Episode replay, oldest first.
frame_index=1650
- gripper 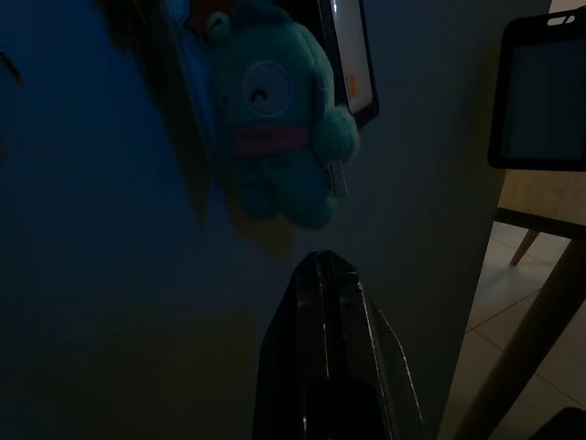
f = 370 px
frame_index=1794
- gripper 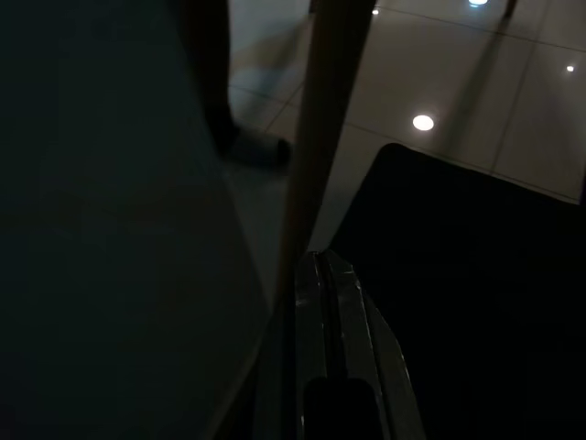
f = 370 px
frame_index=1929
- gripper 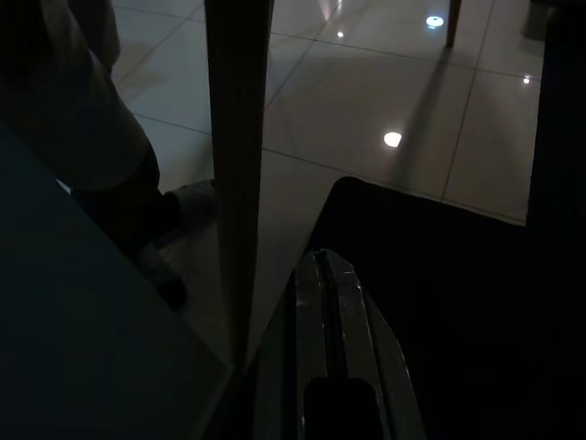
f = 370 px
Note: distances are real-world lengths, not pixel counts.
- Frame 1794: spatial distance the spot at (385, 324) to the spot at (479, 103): 43.6 inches.
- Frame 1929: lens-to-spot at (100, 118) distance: 13.9 inches.
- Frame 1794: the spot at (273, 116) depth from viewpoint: 40.1 inches.
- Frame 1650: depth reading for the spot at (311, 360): 2.8 inches.
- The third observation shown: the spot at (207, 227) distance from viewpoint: 36.1 inches.
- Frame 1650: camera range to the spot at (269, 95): 6.4 inches.
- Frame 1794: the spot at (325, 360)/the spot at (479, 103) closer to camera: The spot at (325, 360).
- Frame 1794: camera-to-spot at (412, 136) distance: 37.7 inches.
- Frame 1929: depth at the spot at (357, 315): 3.2 inches.
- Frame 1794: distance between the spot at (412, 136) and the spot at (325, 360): 38.0 inches.
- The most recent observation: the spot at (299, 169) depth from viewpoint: 39.2 inches.
